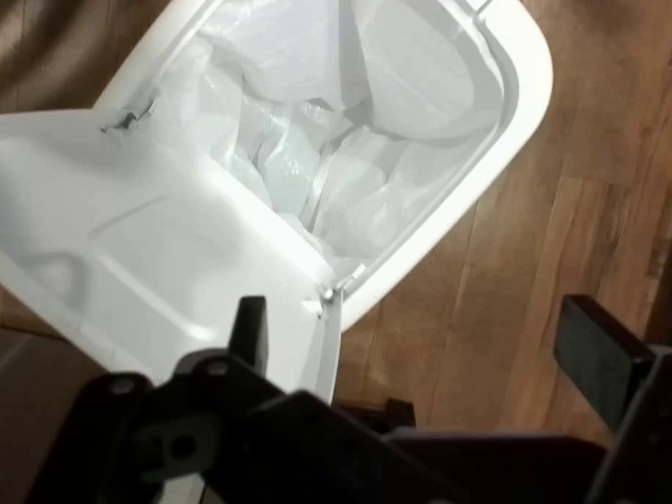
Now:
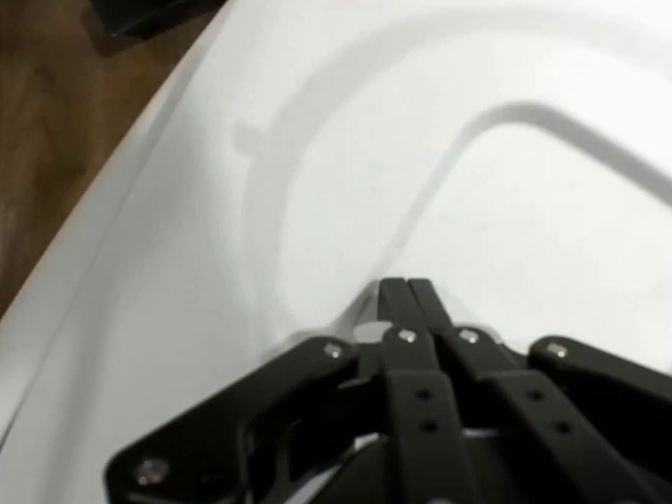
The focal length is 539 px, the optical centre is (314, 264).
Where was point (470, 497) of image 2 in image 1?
on the gripper
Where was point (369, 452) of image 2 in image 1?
on the gripper
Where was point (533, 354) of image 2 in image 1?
on the gripper
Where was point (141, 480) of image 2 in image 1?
on the gripper
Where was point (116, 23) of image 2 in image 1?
out of view
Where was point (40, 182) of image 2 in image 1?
out of view
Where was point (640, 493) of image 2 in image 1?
on the gripper
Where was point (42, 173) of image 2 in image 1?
out of view
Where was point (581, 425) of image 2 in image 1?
on the gripper
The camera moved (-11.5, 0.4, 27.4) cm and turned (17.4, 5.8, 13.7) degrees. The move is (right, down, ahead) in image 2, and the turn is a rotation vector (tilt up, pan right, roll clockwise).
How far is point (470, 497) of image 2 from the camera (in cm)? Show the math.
Match in image 1: it moves with the camera, so can't triangulate
Estimated depth ≈ 7.1 cm
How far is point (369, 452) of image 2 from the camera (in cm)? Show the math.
Match in image 1: it moves with the camera, so can't triangulate
Estimated depth ≈ 9.3 cm
